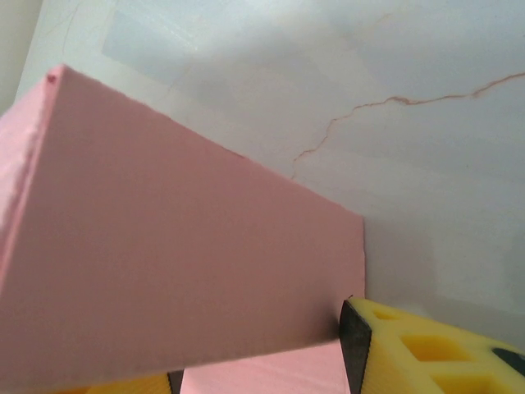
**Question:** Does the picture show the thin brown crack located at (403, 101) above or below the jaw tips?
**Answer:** above

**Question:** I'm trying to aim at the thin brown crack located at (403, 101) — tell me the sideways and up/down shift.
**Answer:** right by 4.9 cm, up by 5.1 cm

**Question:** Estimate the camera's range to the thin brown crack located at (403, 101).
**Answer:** approximately 11.4 cm

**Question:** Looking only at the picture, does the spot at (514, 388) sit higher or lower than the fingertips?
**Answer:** lower

